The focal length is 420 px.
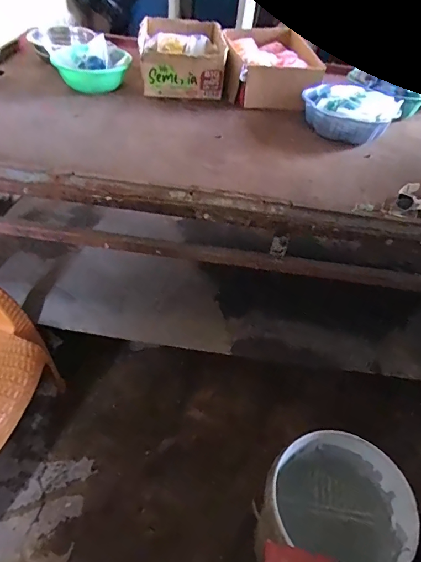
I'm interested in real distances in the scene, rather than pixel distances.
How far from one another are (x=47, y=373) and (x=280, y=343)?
0.75 m

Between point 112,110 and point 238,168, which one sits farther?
point 112,110

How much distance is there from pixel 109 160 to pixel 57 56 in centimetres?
47.7

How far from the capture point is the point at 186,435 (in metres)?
1.27

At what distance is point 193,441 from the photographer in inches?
50.03

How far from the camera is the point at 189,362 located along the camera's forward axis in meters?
1.33

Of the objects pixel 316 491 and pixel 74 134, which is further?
pixel 74 134

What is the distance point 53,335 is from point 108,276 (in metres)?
0.32

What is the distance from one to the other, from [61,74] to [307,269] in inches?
36.46

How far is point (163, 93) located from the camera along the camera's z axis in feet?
4.36

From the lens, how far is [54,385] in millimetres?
1351

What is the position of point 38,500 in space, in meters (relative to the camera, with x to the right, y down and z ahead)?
(-0.467, 0.595, 1.136)

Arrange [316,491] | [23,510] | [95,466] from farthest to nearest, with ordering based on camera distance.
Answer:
[95,466] > [23,510] > [316,491]

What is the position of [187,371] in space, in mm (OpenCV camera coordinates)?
(-72, 286, 1318)

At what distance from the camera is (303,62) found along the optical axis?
129.2cm

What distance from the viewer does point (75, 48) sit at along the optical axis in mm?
1305

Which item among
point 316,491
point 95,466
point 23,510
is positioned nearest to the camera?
point 316,491

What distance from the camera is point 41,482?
45.66 inches

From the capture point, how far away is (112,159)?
108.5 centimetres

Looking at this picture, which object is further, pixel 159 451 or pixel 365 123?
pixel 159 451

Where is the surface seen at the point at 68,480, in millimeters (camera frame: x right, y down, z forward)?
(-405, 569, 1195)

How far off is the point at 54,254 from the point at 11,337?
1.053ft

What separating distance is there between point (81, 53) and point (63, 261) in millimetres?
649
